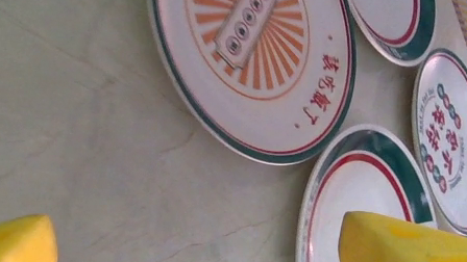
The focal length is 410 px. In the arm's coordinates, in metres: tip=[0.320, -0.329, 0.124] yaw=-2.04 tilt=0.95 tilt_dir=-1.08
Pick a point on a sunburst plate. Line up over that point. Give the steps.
Sunburst plate: pixel (251, 18)
Spot straight below the gripper: (44, 219)
Offset right in the picture ≈ 0.117 m
Offset up in the picture ≈ 0.118 m
Picture right, in the arm's axes = (cos(yaw), sin(yaw)) = (cos(-2.04), sin(-2.04)) = (-0.452, -0.892)
Picture up, in the arm's axes = (-sin(yaw), cos(yaw)) = (0.892, -0.452)
Move = offset right × picture right + offset up × picture up = 0.117 × (-0.452, -0.892) + 0.118 × (0.892, -0.452) = (0.052, -0.158) m
Goal = tip + move = (0.320, -0.329) + (0.052, -0.158) = (0.372, -0.487) m
Distance to move = √(0.052² + (-0.158)²) = 0.166 m
Lined up before moving (within 0.02 m)? 0.166 ≥ 0.02, so no
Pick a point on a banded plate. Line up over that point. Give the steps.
Banded plate: pixel (351, 189)
Spot straight below the gripper: (44, 219)
Offset right in the picture ≈ 0.218 m
Offset up in the picture ≈ 0.013 m
Picture right, in the arm's axes = (cos(yaw), sin(yaw)) = (cos(-2.04), sin(-2.04)) = (-0.452, -0.892)
Picture up, in the arm's axes = (-sin(yaw), cos(yaw)) = (0.892, -0.452)
Move = offset right × picture right + offset up × picture up = 0.218 × (-0.452, -0.892) + 0.013 × (0.892, -0.452) = (-0.087, -0.200) m
Goal = tip + move = (0.320, -0.329) + (-0.087, -0.200) = (0.233, -0.529) m
Distance to move = √((-0.087)² + (-0.200)²) = 0.218 m
Lined up before moving (within 0.02 m)? 0.218 ≥ 0.02, so no
